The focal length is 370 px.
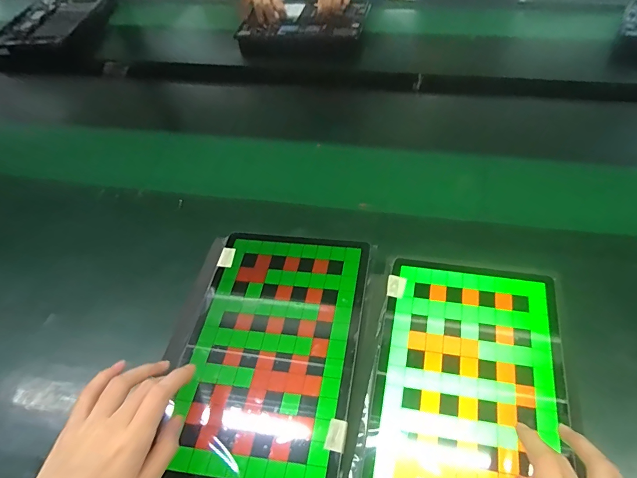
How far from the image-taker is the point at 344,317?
14.23 inches

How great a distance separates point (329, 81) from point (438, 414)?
72.4cm

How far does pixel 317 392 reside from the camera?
0.325 meters

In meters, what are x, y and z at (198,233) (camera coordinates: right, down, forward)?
(-0.155, -0.005, 0.509)

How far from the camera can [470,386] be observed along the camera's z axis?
11.97 inches

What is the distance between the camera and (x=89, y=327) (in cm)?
45.8

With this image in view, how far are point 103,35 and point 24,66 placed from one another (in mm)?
175

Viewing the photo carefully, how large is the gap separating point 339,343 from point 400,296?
79mm

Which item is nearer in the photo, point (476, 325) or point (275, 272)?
point (476, 325)

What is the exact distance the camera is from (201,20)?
1.032 metres

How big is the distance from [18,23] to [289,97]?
0.600 m

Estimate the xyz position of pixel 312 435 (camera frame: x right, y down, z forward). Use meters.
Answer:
(-0.004, 0.168, 0.303)

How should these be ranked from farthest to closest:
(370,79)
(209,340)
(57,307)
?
(370,79)
(57,307)
(209,340)

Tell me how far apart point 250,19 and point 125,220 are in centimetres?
53.0

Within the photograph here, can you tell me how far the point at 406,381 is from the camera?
1.039ft

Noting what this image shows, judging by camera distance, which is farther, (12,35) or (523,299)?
(12,35)

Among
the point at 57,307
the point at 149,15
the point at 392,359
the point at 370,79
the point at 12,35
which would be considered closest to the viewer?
the point at 392,359

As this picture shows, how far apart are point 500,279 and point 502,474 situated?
7.11 inches

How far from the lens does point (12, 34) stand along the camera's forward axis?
88.0 centimetres

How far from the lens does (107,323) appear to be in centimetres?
45.9

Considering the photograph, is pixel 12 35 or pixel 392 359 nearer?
pixel 392 359

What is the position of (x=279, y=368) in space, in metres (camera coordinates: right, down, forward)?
(-0.035, 0.123, 0.344)

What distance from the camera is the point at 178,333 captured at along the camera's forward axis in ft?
1.271
